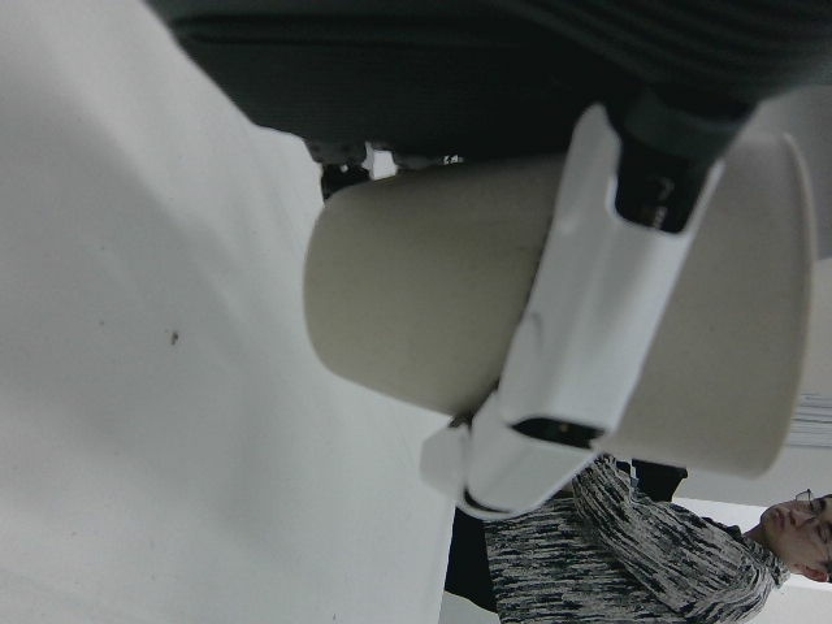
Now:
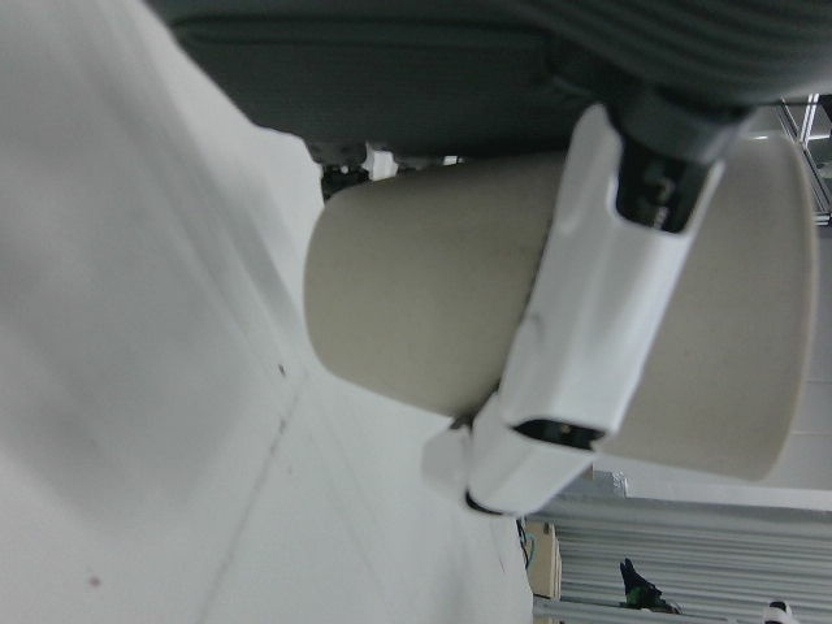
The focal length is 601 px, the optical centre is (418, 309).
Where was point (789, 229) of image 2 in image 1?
moved
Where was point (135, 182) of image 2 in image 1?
out of view
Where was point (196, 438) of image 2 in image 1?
out of view
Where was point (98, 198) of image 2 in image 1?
out of view
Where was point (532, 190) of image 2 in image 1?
moved
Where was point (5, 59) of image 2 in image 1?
out of view
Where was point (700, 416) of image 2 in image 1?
moved
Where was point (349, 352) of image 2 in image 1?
moved
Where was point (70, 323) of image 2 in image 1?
out of view
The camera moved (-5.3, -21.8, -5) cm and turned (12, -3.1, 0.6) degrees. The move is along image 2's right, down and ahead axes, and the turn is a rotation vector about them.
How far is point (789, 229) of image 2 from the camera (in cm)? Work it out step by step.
Same point in image 1: it moved, so can't triangulate
Depth by eye ≈ 9.5 cm
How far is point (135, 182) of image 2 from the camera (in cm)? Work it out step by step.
Same point in image 1: out of view, so can't triangulate
Depth by eye ≈ 22.4 cm
